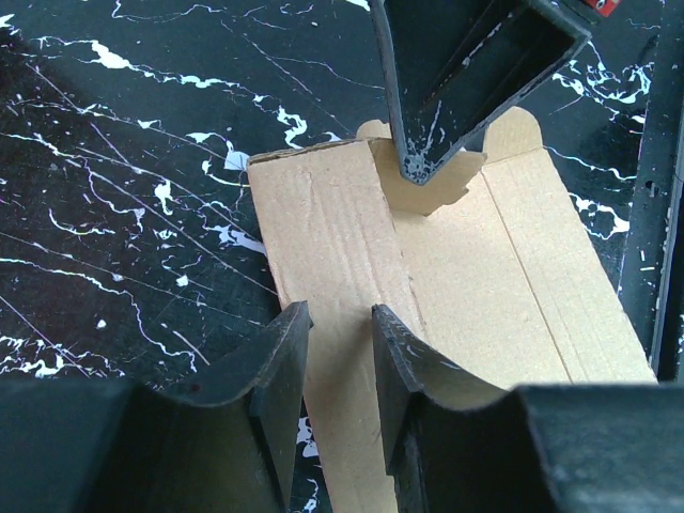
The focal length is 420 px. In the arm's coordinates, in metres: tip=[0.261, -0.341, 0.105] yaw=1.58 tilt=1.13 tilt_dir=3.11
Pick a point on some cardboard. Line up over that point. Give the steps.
Cardboard: pixel (499, 282)
Where the gripper would land: (337, 315)
Gap right in the image ≈ 0.105 m
Gap up in the image ≈ 0.033 m
Image right, in the arm's axes = (cos(yaw), sin(yaw)) = (cos(1.58), sin(1.58)) = (-0.009, 1.000)
Image up, in the arm's axes = (-sin(yaw), cos(yaw)) = (-1.000, -0.009)
Move = gap right × image right + gap up × image up = 0.105 × (-0.009, 1.000) + 0.033 × (-1.000, -0.009) = (-0.034, 0.105) m
Goal = tip + move = (0.261, -0.341) + (-0.034, 0.105) = (0.227, -0.236) m
Distance to move = √((-0.034)² + 0.105²) = 0.110 m
Already lined up (within 0.02 m)? 0.110 ≥ 0.02, so no
